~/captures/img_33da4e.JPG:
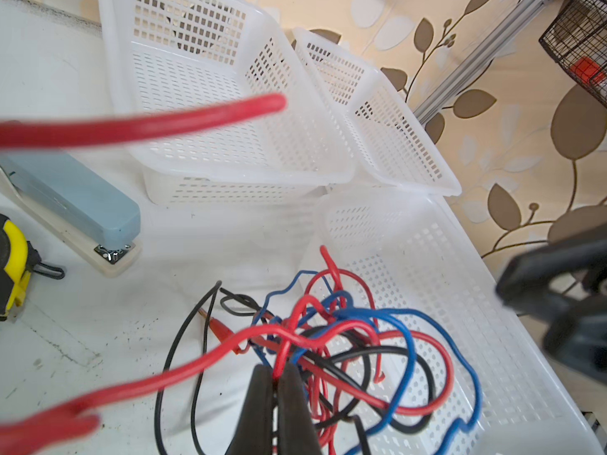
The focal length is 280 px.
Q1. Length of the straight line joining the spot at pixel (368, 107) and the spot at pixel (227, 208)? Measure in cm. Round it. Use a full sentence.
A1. The distance of the spot at pixel (368, 107) from the spot at pixel (227, 208) is about 46cm.

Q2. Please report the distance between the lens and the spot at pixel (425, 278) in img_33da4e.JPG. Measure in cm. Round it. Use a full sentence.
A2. The range from the camera to the spot at pixel (425, 278) in img_33da4e.JPG is 44cm.

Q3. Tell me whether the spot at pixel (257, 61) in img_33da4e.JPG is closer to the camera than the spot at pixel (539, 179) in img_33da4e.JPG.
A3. yes

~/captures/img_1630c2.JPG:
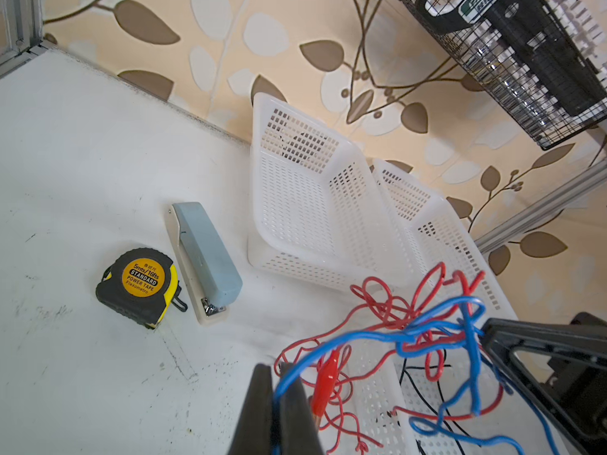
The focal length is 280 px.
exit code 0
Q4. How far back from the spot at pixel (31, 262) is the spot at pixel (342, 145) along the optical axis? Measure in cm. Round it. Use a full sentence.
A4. The offset in depth of the spot at pixel (342, 145) relative to the spot at pixel (31, 262) is 37cm.

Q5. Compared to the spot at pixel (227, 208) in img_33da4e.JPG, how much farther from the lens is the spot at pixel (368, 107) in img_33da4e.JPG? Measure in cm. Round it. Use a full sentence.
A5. The depth of the spot at pixel (368, 107) in img_33da4e.JPG exceeds that of the spot at pixel (227, 208) in img_33da4e.JPG by 31cm.

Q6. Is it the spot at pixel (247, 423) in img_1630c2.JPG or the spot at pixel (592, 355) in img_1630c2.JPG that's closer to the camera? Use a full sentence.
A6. Of the spot at pixel (247, 423) in img_1630c2.JPG and the spot at pixel (592, 355) in img_1630c2.JPG, the shallower in depth is the spot at pixel (247, 423) in img_1630c2.JPG.

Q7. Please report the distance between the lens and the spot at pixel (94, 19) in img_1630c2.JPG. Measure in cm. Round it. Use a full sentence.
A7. The estimated depth of the spot at pixel (94, 19) in img_1630c2.JPG from the camera is 44cm.

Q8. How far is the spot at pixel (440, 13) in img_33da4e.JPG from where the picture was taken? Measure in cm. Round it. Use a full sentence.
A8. Relative to the camera, the spot at pixel (440, 13) in img_33da4e.JPG sits at a depth of 62cm.

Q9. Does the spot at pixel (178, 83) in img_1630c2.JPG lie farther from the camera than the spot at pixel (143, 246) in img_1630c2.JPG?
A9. yes

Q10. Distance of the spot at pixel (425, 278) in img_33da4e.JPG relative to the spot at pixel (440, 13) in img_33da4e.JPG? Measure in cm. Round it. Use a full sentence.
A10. As the crow flies, the spot at pixel (440, 13) in img_33da4e.JPG to the spot at pixel (425, 278) in img_33da4e.JPG is 54cm.

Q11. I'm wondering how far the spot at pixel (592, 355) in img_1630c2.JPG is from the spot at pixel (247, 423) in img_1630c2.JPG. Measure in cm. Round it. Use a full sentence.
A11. The segment joining the spot at pixel (247, 423) in img_1630c2.JPG and the spot at pixel (592, 355) in img_1630c2.JPG has a length of 21cm.

